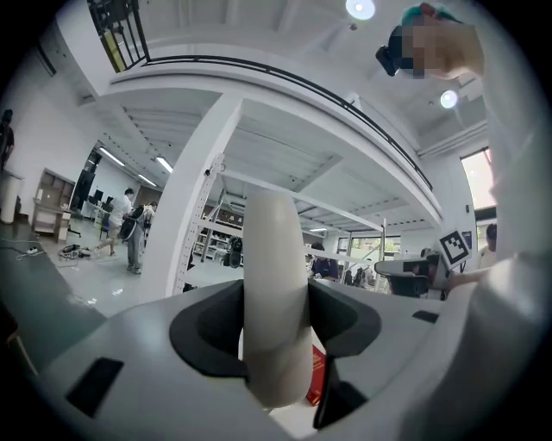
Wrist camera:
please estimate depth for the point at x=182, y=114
1435 millimetres
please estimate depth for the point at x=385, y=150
1352 millimetres
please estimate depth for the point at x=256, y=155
2277 millimetres
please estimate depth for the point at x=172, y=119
1525 millimetres
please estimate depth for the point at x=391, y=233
3840 millimetres
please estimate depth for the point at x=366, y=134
1268 millimetres
